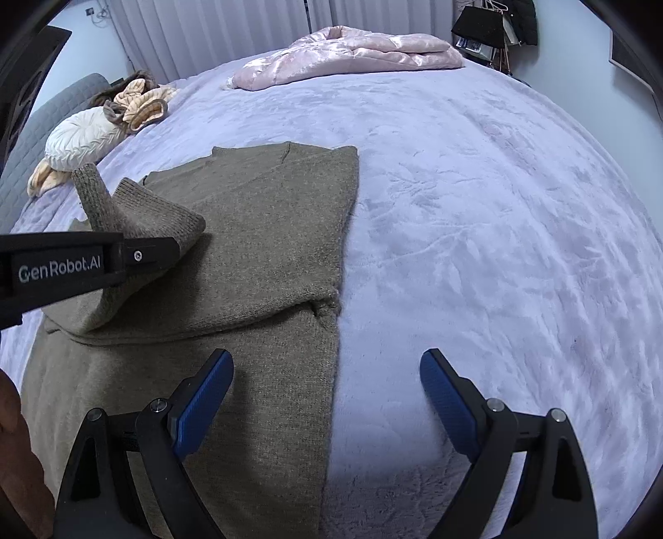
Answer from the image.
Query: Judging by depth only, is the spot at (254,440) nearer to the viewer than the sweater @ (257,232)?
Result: Yep
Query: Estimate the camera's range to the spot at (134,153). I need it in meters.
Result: 0.393 m
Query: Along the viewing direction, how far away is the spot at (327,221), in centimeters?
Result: 16.9 cm
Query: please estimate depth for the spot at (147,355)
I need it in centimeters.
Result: 14.0 cm
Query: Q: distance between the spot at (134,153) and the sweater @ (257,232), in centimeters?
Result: 50.1 cm
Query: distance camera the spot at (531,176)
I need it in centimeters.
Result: 17.6 cm
